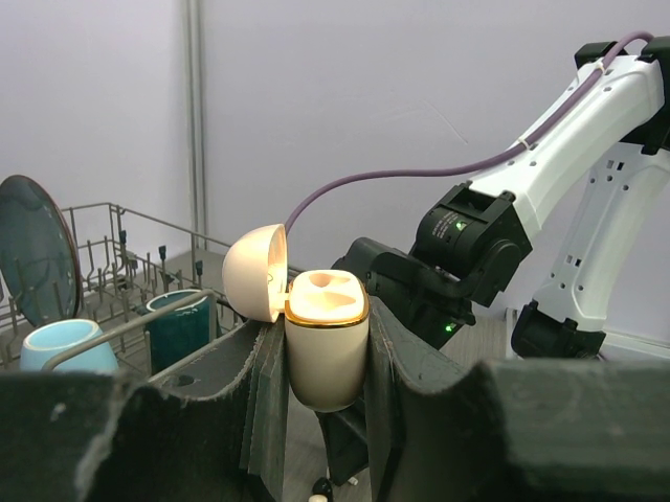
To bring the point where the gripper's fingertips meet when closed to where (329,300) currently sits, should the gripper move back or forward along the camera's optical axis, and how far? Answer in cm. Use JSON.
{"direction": "back", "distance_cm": 3.7}

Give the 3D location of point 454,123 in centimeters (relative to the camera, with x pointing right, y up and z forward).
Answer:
(20.8, 22.6, 71.7)

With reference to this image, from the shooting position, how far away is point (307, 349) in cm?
10.5

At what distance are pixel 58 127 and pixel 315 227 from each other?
486 mm

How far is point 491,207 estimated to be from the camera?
0.316 m

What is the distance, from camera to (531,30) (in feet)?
2.088

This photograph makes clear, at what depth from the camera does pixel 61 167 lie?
66.8 centimetres

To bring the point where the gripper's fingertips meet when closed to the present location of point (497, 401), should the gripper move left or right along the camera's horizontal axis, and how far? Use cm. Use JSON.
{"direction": "right", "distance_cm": 1.6}

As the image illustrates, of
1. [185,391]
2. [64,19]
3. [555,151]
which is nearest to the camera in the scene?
[185,391]

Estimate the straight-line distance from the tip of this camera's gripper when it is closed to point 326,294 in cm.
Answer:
3.5

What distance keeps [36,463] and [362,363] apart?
87 mm

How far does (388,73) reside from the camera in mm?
739

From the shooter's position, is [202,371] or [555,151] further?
[555,151]

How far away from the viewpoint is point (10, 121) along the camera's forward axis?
591mm

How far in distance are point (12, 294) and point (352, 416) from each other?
526mm

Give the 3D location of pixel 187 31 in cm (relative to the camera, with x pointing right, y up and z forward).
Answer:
(-31.0, 46.3, 85.2)

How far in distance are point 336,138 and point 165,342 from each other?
521 mm

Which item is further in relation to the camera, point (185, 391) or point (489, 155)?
point (489, 155)

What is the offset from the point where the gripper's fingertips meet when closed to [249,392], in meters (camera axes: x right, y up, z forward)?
(-0.012, -0.006, -0.078)

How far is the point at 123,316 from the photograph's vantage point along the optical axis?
25.11 inches

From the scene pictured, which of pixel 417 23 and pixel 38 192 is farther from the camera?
pixel 417 23

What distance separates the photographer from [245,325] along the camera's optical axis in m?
0.109

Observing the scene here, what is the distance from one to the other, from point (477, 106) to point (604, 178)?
341 mm

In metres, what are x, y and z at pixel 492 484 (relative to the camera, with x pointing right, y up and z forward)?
(0.013, -0.020, 0.035)

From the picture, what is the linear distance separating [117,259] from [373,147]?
51.4cm

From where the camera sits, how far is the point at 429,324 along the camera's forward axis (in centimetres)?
32.0

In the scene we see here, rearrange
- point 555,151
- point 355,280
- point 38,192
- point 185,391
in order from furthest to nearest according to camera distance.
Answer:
point 38,192 → point 555,151 → point 355,280 → point 185,391
